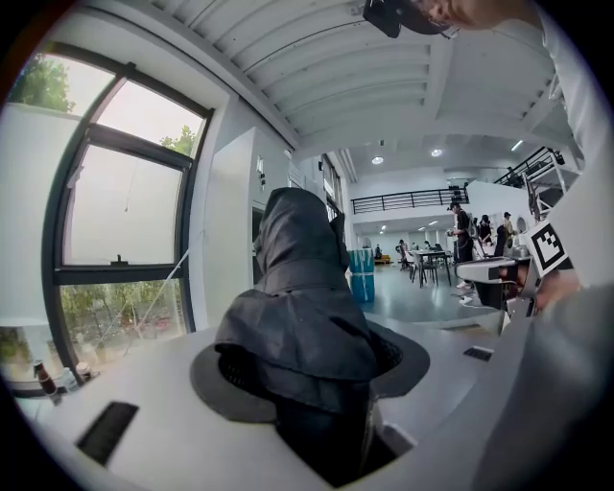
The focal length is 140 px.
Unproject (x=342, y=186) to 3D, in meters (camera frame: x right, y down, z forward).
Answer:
(1.438, -2.405, 5.657)

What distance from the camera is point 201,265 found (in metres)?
0.765

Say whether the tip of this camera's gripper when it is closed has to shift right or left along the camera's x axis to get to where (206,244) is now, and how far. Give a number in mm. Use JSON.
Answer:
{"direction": "left", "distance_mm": 598}

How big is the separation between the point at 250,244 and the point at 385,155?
19.828 feet

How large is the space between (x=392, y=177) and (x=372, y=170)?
902mm

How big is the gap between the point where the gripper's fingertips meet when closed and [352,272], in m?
2.277

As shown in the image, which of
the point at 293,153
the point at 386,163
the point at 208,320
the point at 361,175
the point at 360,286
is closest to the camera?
the point at 208,320

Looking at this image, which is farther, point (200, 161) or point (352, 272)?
point (352, 272)

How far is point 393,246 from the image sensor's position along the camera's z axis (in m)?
5.044

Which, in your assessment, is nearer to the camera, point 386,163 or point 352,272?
point 352,272

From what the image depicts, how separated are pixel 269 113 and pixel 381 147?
4.604m

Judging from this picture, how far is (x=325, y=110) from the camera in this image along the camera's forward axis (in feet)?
4.627

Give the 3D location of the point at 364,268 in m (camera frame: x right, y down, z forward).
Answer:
(0.881, 0.385, 2.182)

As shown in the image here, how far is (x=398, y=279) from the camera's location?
10.402 feet

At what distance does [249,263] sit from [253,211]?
0.285 metres

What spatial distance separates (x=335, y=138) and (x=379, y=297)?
2510mm

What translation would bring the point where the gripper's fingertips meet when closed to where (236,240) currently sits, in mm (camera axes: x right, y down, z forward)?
(-332, -73, 507)

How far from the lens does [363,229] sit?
19.175 ft

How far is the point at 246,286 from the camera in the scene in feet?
1.895

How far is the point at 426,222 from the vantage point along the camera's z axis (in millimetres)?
5077

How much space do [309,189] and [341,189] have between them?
499.7cm

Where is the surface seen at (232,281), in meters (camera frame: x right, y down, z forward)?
(-0.351, 0.172, 0.621)

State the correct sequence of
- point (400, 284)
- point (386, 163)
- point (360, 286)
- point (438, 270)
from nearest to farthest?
point (360, 286)
point (400, 284)
point (438, 270)
point (386, 163)

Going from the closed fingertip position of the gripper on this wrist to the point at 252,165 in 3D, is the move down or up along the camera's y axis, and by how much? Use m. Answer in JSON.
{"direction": "up", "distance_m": 0.434}

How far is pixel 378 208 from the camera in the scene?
5.677 metres

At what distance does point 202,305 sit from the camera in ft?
2.501

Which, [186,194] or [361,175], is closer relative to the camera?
[186,194]
